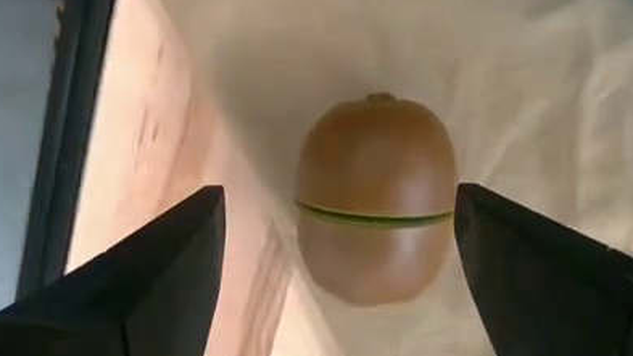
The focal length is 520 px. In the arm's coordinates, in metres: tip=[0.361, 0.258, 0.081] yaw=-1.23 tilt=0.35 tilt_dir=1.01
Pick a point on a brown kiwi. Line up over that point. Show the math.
Brown kiwi: at (376, 218)
Where the gripper would land: (366, 173)
Error right in the picture ≈ 0.003 m
Error up in the picture ≈ -0.012 m
Picture right, in the arm's axes = (cos(yaw), sin(yaw)) = (cos(-1.23), sin(-1.23)) = (0.334, -0.942)
Picture up, in the arm's axes = (-sin(yaw), cos(yaw)) = (0.942, 0.334)
Move = error right · picture right + error up · picture up = 0.003 · (0.334, -0.942) + (-0.012) · (0.942, 0.334) = (-0.010, -0.007) m
Target = tip + move = (0.361, 0.258) + (-0.010, -0.007) = (0.351, 0.251) m
Length of the move = √((-0.010)² + (-0.007)²) = 0.012 m
Lined up to begin with (within 0.02 m)? 0.012 < 0.02, so yes
